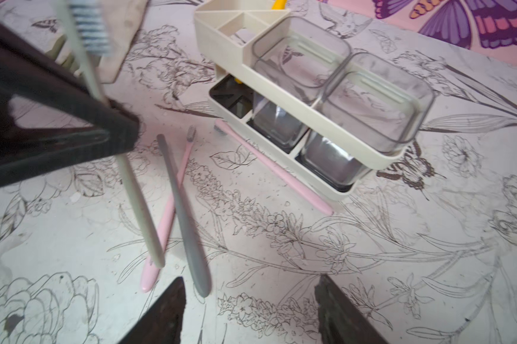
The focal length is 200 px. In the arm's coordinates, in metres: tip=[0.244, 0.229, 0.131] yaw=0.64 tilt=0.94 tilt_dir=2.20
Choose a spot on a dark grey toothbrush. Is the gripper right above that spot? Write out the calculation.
Dark grey toothbrush: pixel (194, 249)
Where the gripper would land: (249, 287)
Gap right in the image ≈ -0.058 m
Gap up in the image ≈ 0.032 m
Image right, in the arm's axes = (cos(yaw), sin(yaw)) = (cos(0.64), sin(0.64)) = (0.802, 0.597)
Image up, in the arm's axes = (-sin(yaw), cos(yaw)) = (-0.597, 0.802)
Move = gap right · image right + gap up · image up = -0.058 · (0.802, 0.597) + 0.032 · (-0.597, 0.802) = (-0.066, -0.009) m
New position = tip + move = (0.244, 0.229) + (-0.066, -0.009) = (0.178, 0.220) m
Length of the move = √((-0.066)² + (-0.009)²) = 0.067 m
Lined up (within 0.02 m)? 0.067 ≥ 0.02, so no
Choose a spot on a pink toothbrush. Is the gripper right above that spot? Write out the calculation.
Pink toothbrush: pixel (312, 198)
Where the gripper would land: (249, 287)
Gap right in the image ≈ 0.073 m
Gap up in the image ≈ 0.088 m
Image right, in the arm's axes = (cos(yaw), sin(yaw)) = (cos(0.64), sin(0.64)) = (0.802, 0.597)
Image up, in the arm's axes = (-sin(yaw), cos(yaw)) = (-0.597, 0.802)
Move = gap right · image right + gap up · image up = 0.073 · (0.802, 0.597) + 0.088 · (-0.597, 0.802) = (0.006, 0.114) m
New position = tip + move = (0.244, 0.229) + (0.006, 0.114) = (0.250, 0.343) m
Length of the move = √(0.006² + 0.114²) = 0.114 m
Lined up (within 0.02 m)? 0.114 ≥ 0.02, so no
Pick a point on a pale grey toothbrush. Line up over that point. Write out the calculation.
Pale grey toothbrush: pixel (79, 14)
Where the gripper would land: (249, 287)
Gap right in the image ≈ -0.074 m
Gap up in the image ≈ 0.094 m
Image right, in the arm's axes = (cos(yaw), sin(yaw)) = (cos(0.64), sin(0.64)) = (0.802, 0.597)
Image up, in the arm's axes = (-sin(yaw), cos(yaw)) = (-0.597, 0.802)
Move = gap right · image right + gap up · image up = -0.074 · (0.802, 0.597) + 0.094 · (-0.597, 0.802) = (-0.115, 0.031) m
New position = tip + move = (0.244, 0.229) + (-0.115, 0.031) = (0.129, 0.260) m
Length of the move = √((-0.115)² + 0.031²) = 0.119 m
Lined up to begin with (within 0.02 m)? 0.119 ≥ 0.02, so no
